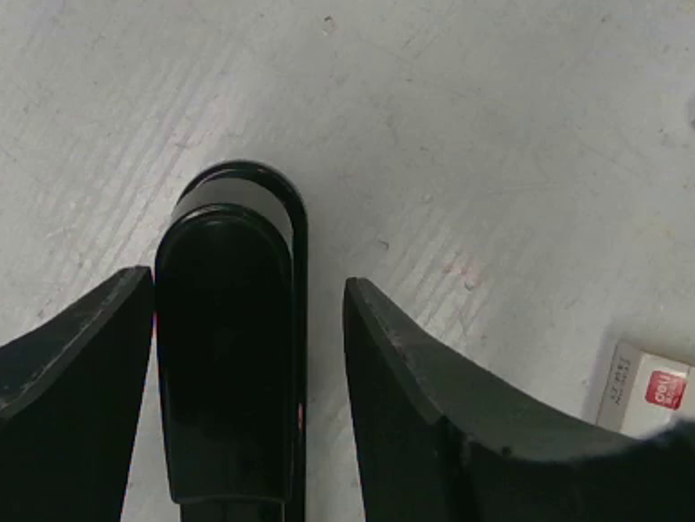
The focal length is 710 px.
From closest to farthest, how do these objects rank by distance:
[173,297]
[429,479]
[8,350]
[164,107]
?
[429,479], [8,350], [173,297], [164,107]

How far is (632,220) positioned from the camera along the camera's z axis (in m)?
0.202

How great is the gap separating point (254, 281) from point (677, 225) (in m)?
0.130

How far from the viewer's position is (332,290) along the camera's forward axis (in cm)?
19.8

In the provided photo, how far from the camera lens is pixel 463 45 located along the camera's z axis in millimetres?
193

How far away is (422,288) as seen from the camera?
0.200m

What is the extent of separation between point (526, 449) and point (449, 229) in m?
0.135

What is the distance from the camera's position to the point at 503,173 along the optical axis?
0.198 metres

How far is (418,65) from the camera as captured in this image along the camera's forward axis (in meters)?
0.192

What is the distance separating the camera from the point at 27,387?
3.25 inches

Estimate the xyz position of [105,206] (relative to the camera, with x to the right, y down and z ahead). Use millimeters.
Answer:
(-67, -15, 189)

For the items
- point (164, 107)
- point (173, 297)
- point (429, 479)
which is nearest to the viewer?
point (429, 479)

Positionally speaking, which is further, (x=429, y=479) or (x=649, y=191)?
(x=649, y=191)

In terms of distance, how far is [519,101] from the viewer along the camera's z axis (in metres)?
0.196

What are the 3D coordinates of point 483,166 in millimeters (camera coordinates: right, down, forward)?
(37, -26, 197)

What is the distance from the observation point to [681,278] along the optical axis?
0.206m

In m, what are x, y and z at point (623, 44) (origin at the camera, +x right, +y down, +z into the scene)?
(0.074, -0.059, 0.196)

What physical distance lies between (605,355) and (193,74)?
138 millimetres

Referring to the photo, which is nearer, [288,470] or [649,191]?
[288,470]

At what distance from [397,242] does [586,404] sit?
70 mm

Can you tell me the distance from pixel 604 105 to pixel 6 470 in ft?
0.579

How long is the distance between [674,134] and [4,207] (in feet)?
0.607

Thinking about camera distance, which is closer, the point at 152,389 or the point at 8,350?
the point at 8,350
